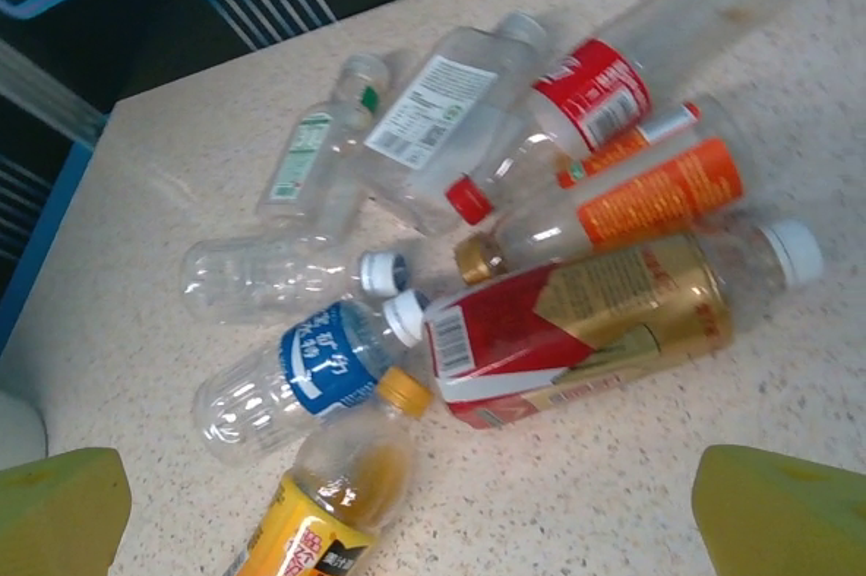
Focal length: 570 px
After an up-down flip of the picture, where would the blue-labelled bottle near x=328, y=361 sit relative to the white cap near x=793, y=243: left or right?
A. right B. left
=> B
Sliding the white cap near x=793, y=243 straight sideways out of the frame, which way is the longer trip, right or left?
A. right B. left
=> B
